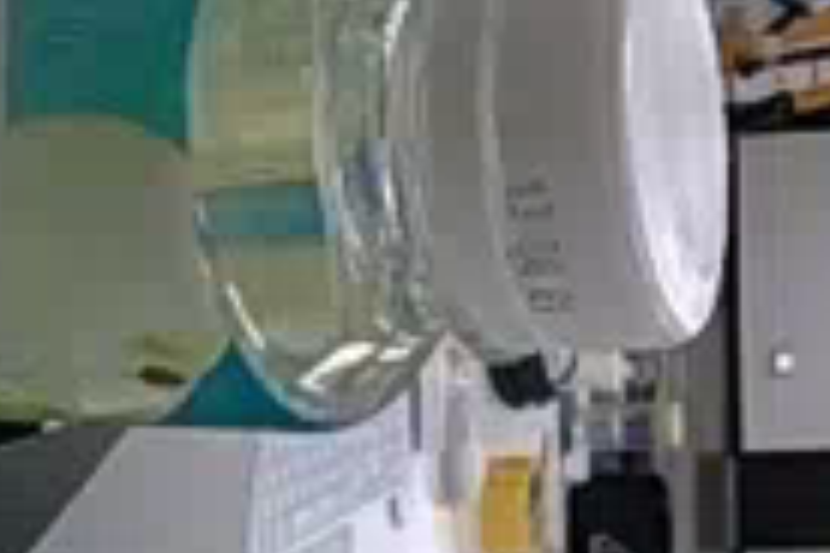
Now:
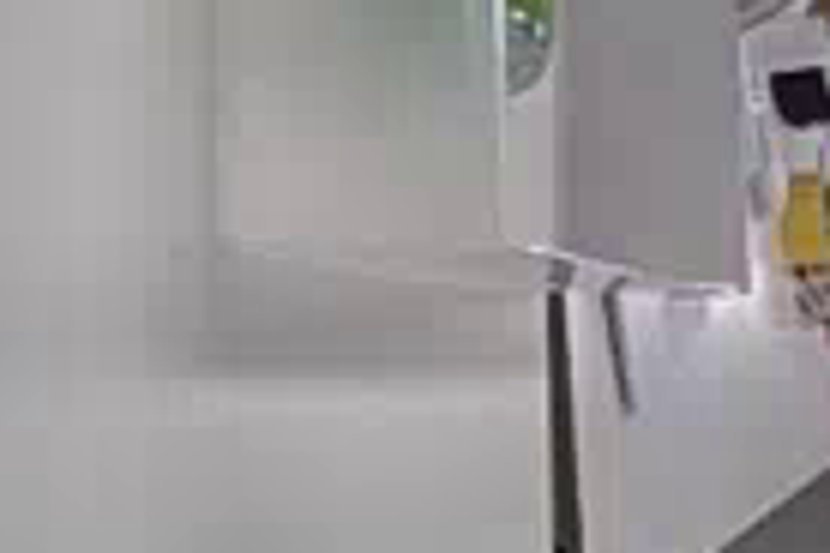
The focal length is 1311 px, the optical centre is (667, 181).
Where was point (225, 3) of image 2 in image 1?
out of view
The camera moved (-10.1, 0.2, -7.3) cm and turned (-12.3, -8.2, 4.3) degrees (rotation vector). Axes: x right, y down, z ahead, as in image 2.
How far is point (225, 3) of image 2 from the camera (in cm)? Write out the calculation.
Same point in image 1: out of view, so can't triangulate
Depth ≈ 35.1 cm
